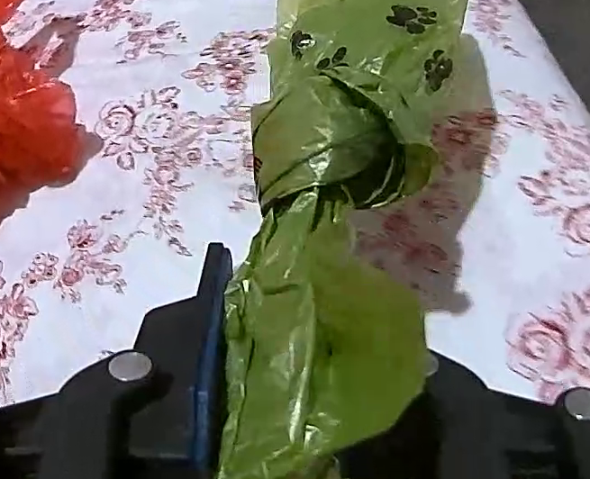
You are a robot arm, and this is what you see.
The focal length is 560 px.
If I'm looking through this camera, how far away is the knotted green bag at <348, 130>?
Approx. 11.1 cm
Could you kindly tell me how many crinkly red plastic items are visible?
Just one.
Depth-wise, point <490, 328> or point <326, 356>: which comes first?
Point <326, 356>
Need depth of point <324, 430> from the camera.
Approx. 7.6 cm
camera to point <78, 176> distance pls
Approx. 19.0 cm
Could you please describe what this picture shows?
A black gripper is at a knotted, translucent green plastic bag with dark paw prints, above a white cloth with a reddish floral pattern, with part of a crinkly red plastic item at the left edge.
